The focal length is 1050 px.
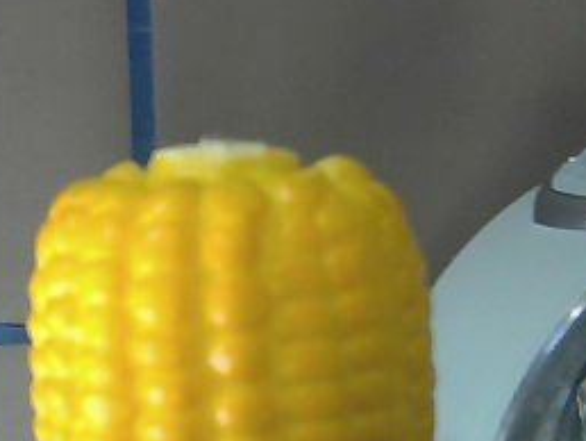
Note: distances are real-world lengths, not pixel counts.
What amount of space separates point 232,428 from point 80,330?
0.021 meters

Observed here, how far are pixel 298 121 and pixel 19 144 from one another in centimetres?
11.3

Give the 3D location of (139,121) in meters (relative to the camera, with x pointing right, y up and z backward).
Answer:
(-0.062, 0.040, -0.422)

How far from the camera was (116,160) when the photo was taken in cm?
42.2

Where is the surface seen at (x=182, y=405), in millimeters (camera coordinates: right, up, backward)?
(-12, -20, -114)

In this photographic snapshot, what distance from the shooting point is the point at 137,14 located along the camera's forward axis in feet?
1.374

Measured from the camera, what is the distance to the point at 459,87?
0.439 meters

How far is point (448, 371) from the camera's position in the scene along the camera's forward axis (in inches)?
13.75

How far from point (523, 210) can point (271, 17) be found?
12.5 centimetres

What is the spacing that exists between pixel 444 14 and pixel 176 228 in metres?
0.338

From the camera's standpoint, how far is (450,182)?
0.442 metres

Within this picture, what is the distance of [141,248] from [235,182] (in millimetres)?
13

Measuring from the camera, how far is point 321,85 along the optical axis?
0.431 meters

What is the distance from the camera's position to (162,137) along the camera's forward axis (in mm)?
424

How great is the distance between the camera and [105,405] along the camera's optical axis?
117mm

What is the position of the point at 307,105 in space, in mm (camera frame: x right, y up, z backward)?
(5, 46, -431)

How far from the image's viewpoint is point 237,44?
0.425 metres
